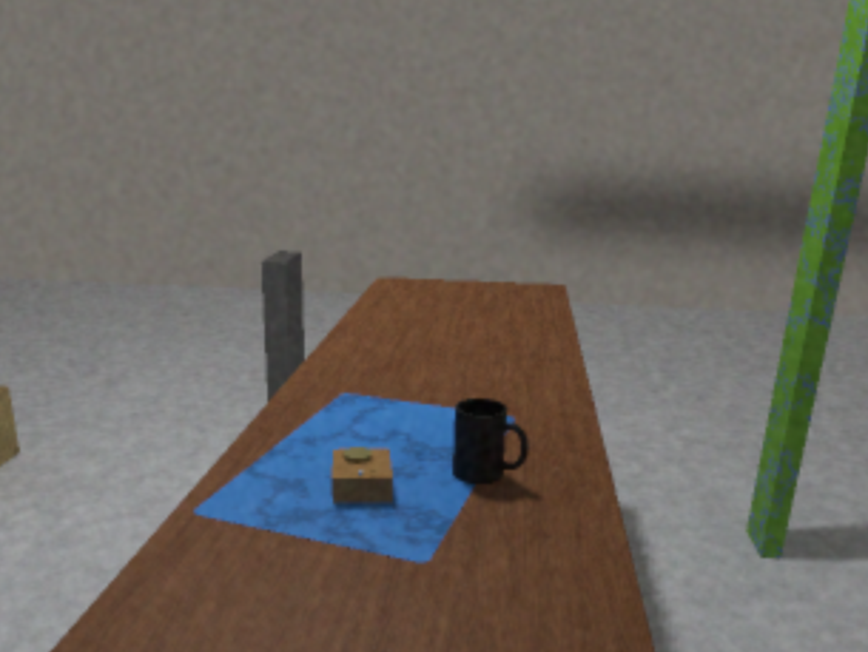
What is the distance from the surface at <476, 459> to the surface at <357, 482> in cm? 17 cm
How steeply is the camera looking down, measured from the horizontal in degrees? 15°
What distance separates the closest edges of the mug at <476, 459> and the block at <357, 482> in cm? 9 cm
